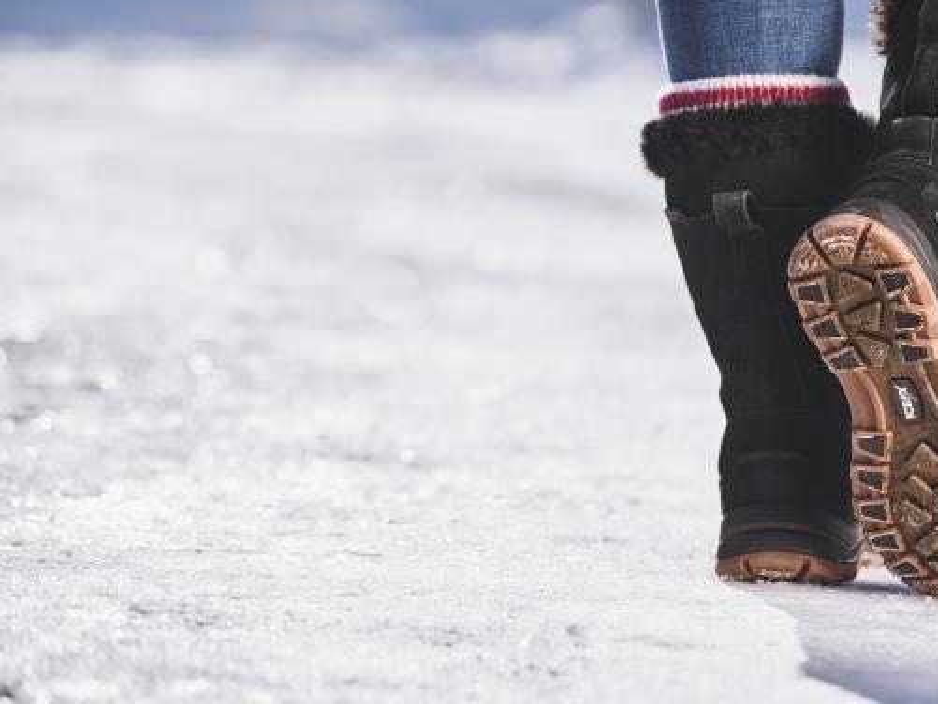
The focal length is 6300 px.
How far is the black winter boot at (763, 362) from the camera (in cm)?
370.5
